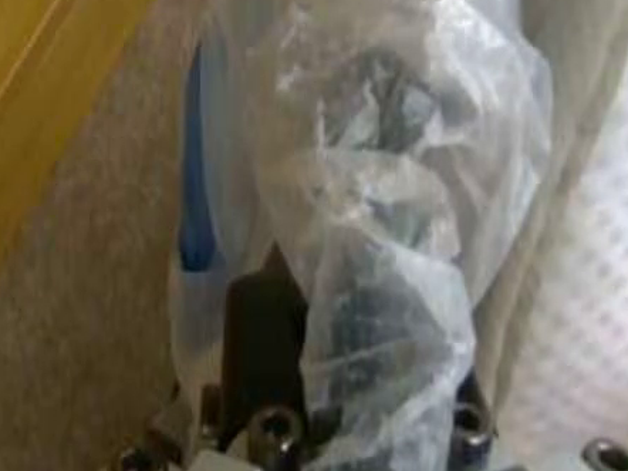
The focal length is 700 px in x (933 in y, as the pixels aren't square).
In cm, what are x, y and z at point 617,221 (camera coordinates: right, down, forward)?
(5.4, -0.2, 12.9)

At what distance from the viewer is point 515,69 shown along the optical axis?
0.11 metres

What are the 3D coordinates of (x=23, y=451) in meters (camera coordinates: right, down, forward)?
(-0.164, 0.091, 0.375)

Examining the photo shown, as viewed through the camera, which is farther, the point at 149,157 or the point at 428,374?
the point at 149,157

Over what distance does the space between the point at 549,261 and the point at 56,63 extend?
313 millimetres

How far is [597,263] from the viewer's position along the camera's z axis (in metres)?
0.13

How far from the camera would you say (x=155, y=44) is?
44.9cm

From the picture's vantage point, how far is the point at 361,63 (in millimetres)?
109

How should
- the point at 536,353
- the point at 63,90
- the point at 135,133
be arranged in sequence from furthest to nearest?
the point at 135,133, the point at 63,90, the point at 536,353

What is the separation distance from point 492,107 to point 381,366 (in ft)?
0.11

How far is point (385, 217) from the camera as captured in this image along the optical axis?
0.10 m

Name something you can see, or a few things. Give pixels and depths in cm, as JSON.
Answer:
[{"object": "bag", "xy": [388, 106], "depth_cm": 10.8}]

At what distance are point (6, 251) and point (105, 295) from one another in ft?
0.21

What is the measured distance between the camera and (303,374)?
4.14 inches

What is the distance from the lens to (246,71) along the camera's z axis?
125 mm

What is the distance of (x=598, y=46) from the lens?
0.378ft

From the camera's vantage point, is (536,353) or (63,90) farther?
(63,90)
